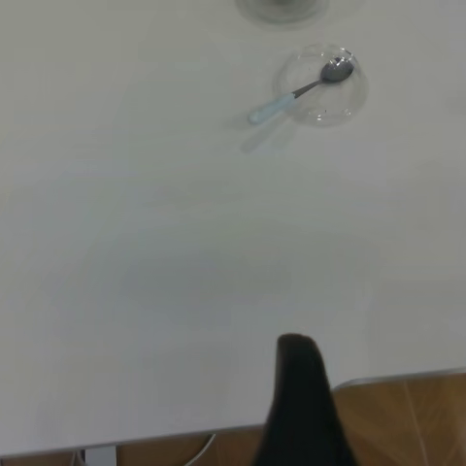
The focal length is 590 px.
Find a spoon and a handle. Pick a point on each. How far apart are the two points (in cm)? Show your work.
Spoon: at (339, 68), depth: about 58.5 cm
Handle: at (265, 112), depth: about 56.6 cm
Gap across the image: about 8.7 cm
Depth gap = 58.5 - 56.6 = 1.9 cm
Distance = sqrt(gap across the image^2 + depth gap^2) = sqrt(8.7^2 + 1.9^2) = 8.9 cm
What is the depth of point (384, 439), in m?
1.309
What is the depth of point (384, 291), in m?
0.488
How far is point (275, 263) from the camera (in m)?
0.501
